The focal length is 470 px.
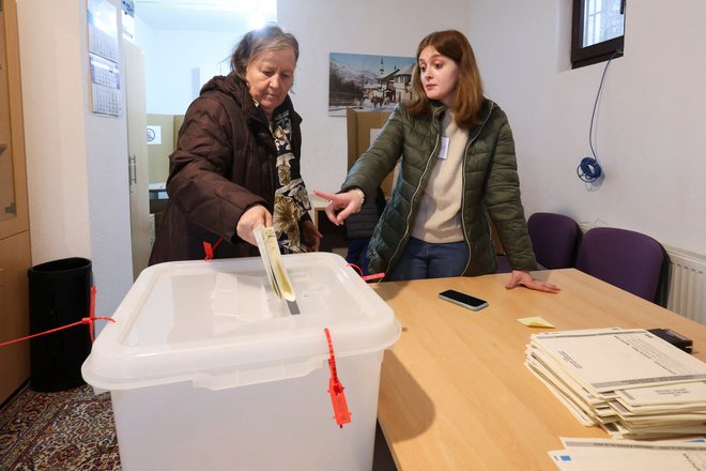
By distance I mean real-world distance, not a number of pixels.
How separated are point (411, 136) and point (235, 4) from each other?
435 cm

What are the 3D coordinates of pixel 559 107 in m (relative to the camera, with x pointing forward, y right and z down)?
(2.91, 1.27, -0.78)

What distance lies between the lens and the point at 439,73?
1592 mm

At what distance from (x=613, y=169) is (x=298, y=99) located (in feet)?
8.00

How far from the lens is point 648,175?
7.42 ft

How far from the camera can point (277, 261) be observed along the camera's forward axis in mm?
833

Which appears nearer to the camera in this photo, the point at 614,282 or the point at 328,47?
the point at 614,282

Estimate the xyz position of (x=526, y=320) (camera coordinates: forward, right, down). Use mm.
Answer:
(1226, 449, 220)

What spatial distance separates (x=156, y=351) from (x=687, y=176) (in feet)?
7.49

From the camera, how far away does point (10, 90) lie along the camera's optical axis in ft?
7.06

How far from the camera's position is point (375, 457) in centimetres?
105

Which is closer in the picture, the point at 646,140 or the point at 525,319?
the point at 525,319

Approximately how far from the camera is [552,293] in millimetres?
1474

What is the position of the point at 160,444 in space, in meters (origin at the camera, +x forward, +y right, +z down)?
(0.61, -0.25, 0.27)

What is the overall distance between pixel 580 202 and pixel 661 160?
597mm

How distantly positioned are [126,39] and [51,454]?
2893 millimetres

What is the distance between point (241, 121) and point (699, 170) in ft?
6.27

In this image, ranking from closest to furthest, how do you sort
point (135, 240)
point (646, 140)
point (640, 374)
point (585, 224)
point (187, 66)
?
point (640, 374) < point (646, 140) < point (585, 224) < point (135, 240) < point (187, 66)

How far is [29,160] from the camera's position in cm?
231

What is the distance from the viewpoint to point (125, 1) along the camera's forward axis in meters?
3.46

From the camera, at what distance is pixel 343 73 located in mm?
3943

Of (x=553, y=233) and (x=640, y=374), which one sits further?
(x=553, y=233)

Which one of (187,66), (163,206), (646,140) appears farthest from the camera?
(187,66)
